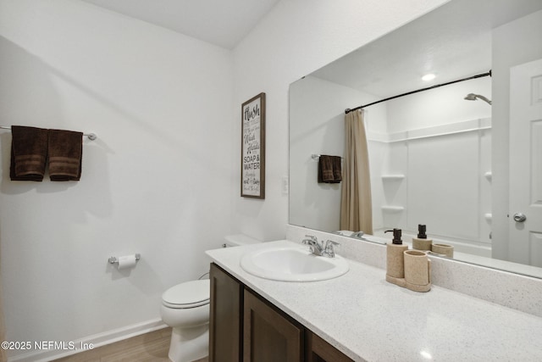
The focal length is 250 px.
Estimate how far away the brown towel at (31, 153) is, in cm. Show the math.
Opposite edges: (28, 126), (28, 180)
Physical span ≈ 34.9 cm
Span in pixels = 180 - 126 = 54 px
Distance from the camera = focal length · physical span / span in pixels = 250 · 34.9 / 54 = 161.6 cm
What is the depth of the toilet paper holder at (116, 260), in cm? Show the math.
Opposite edges: (108, 261), (140, 256)
Physical span ≈ 25.6 cm
Span in pixels = √((140 - 108)² + (261 - 256)²) = 32 px
Distance from the camera = focal length · physical span / span in pixels = 250 · 25.6 / 32 = 200.0 cm
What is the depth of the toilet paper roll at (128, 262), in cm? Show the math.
Opposite edges: (118, 262), (138, 259)
Physical span ≈ 16.3 cm
Span in pixels = √((138 - 118)² + (262 - 259)²) = 20 px
Distance from the camera = focal length · physical span / span in pixels = 250 · 16.3 / 20 = 203.8 cm
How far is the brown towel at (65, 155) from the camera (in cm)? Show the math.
Opposite edges: (64, 129), (64, 181)
Physical span ≈ 34.9 cm
Span in pixels = 181 - 129 = 52 px
Distance from the camera = focal length · physical span / span in pixels = 250 · 34.9 / 52 = 167.8 cm
